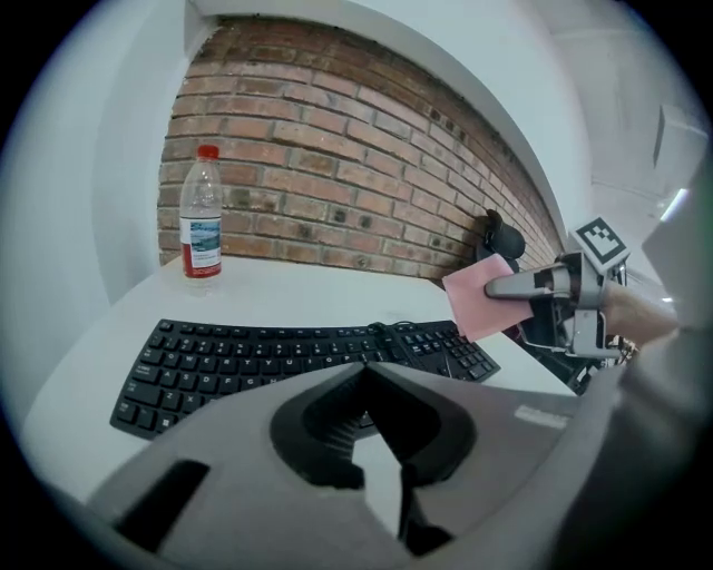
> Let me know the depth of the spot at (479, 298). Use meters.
0.201m.
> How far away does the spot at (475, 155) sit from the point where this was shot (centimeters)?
47.9cm.
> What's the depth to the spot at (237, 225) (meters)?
0.357m.
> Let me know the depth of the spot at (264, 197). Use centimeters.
35.3cm.
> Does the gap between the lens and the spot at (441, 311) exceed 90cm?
No.
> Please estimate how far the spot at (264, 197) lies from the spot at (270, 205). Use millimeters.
24mm.
